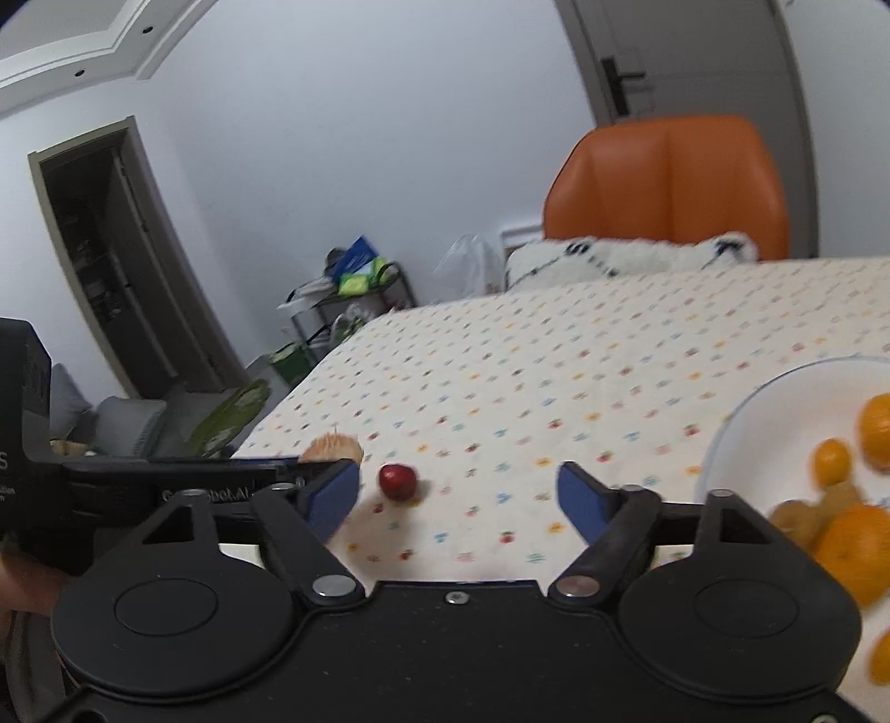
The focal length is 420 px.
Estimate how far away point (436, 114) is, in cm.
147.1
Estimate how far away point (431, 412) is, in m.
0.32
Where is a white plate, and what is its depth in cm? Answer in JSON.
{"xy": [779, 401], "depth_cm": 16.6}
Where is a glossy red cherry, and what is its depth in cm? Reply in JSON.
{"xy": [398, 481], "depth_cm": 23.9}
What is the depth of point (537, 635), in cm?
4.7
